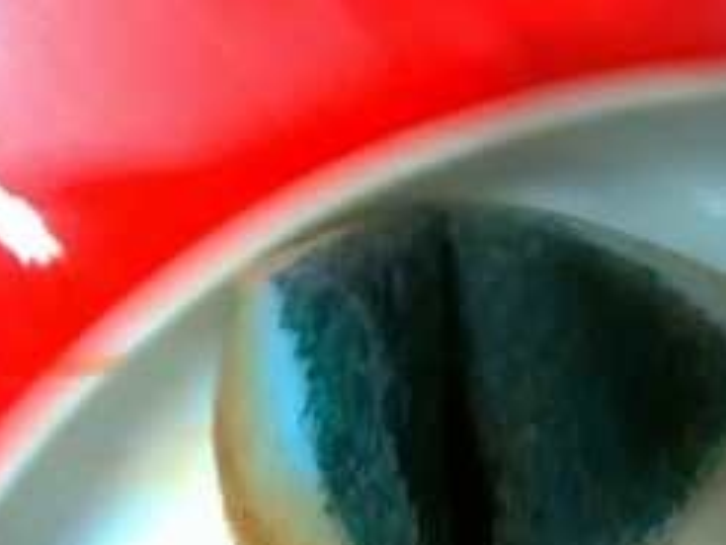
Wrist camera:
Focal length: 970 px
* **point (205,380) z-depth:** 102 mm.
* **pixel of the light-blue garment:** Light-blue garment not found.
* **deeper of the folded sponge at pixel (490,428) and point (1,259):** Point (1,259).
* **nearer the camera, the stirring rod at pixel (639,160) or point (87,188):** Not in frame.
